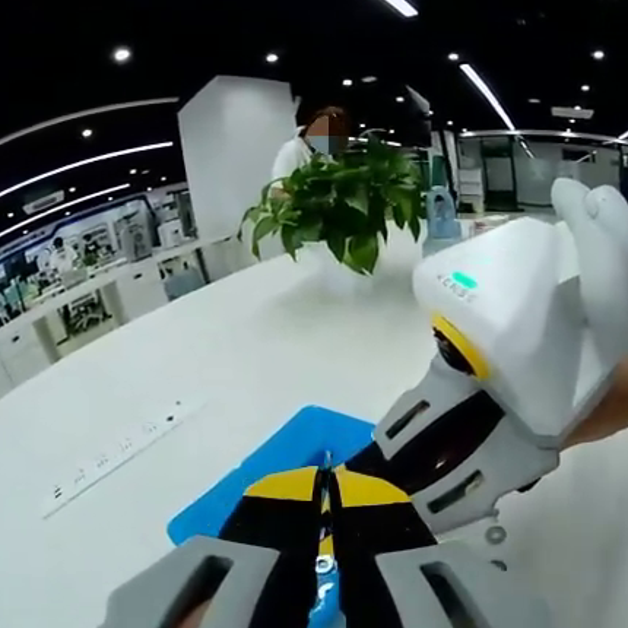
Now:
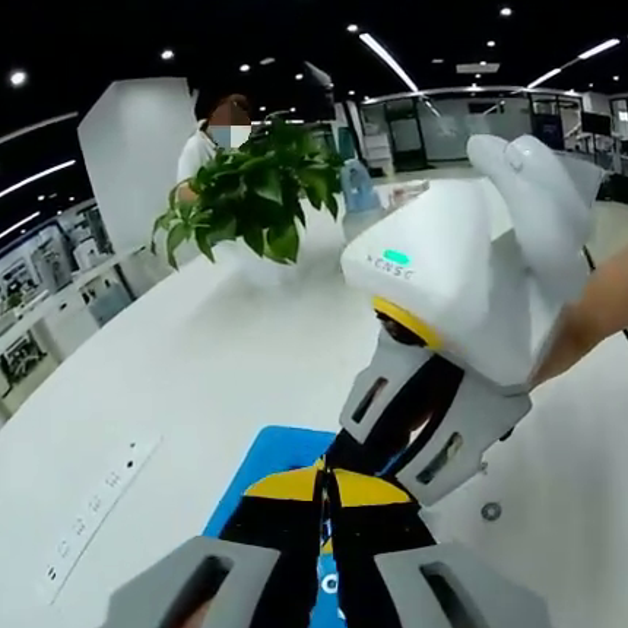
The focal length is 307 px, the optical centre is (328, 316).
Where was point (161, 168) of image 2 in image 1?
[256, 165]
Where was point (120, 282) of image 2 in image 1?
[198, 266]
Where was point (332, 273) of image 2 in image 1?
[404, 292]
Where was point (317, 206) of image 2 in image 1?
[400, 225]
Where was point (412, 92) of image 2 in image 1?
[509, 130]
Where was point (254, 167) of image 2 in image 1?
[347, 177]
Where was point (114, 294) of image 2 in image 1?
[190, 276]
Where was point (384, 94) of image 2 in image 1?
[482, 129]
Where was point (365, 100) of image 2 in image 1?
[463, 132]
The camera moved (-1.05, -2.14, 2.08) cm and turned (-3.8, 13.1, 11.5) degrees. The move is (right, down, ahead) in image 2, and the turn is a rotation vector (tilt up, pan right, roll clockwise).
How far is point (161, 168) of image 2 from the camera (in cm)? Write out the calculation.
Match in image 1: (256, 165)
Lens distortion: too large to triangulate
Estimated depth: about 238.1 cm
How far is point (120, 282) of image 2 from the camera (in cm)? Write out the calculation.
Match in image 1: (198, 266)
Lens distortion: too large to triangulate
Estimated depth: about 300.9 cm
